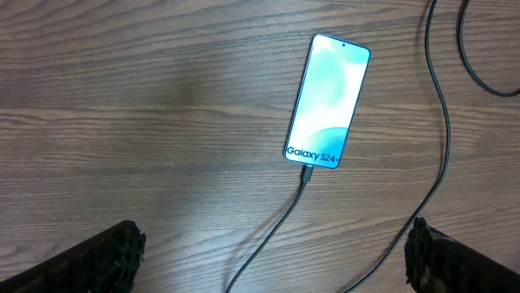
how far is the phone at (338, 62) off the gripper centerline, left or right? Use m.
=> right by 0.073 m
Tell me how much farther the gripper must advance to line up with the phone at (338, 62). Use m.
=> 0.275 m
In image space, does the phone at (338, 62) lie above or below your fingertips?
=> above
